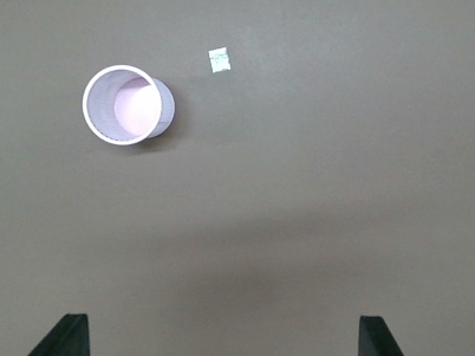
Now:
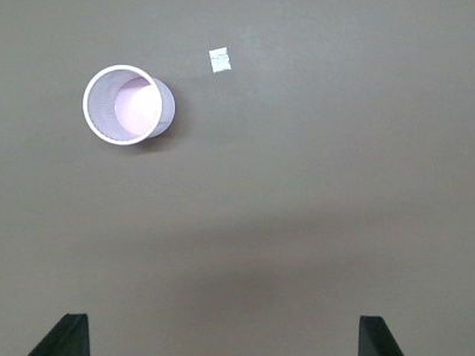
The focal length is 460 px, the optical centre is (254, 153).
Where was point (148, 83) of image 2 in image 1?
[147, 83]
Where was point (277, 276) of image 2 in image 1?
[276, 276]
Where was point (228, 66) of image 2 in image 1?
[228, 66]
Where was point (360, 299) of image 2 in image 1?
[360, 299]
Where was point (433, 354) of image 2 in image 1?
[433, 354]
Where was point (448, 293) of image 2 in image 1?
[448, 293]
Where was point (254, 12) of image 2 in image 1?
[254, 12]
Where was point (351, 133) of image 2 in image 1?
[351, 132]
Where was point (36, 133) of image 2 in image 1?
[35, 133]
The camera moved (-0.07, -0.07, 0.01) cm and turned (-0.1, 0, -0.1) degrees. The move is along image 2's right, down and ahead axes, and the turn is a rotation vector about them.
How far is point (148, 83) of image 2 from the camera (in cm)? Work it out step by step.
In image 1: (147, 83)
Lens distortion: small
Without the rotation = (147, 83) rotated by (0.1, 0, 0.1) degrees = (147, 82)
Disparity in x = 147 - 148 = -1 px, too small to triangulate
Estimated depth ~ 60.9 cm
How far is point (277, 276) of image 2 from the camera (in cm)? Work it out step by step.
In image 1: (276, 276)
Lens distortion: small
Without the rotation = (276, 276) rotated by (0.1, 0, 0.1) degrees = (276, 275)
Disparity in x = 276 - 277 = -1 px, too small to triangulate
Estimated depth ~ 63.0 cm
